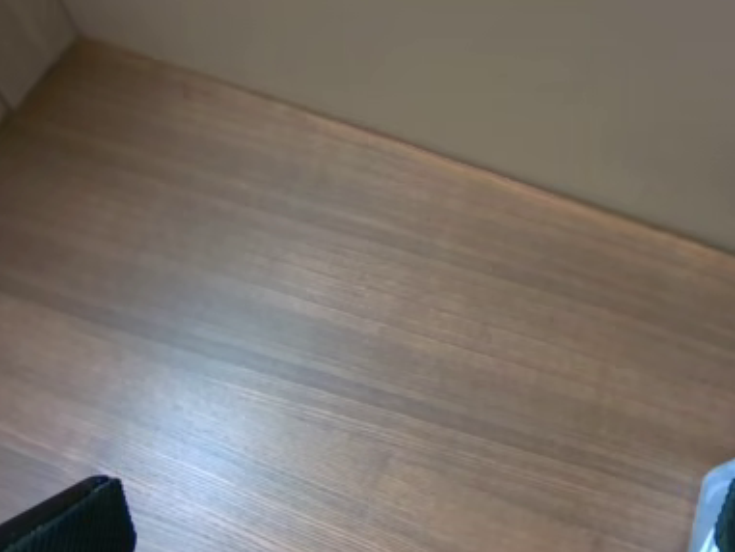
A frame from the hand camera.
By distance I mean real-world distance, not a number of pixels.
distance from point (240, 298) to point (411, 350) is roughly 6.1 inches
Relative to the camera, point (546, 412) sits at a depth of 19.5 inches.
From the lens, point (591, 404) is about 19.5 inches away.
The camera sees point (502, 323) at a depth of 21.0 inches.
Relative to the camera, point (597, 431) sits at a depth of 19.1 inches.
In this image, the depth of point (240, 298) is roughly 21.9 inches.
The estimated depth of point (485, 317) from the camera is 21.1 inches.
In this image, the depth of point (411, 350) is roughly 20.7 inches.
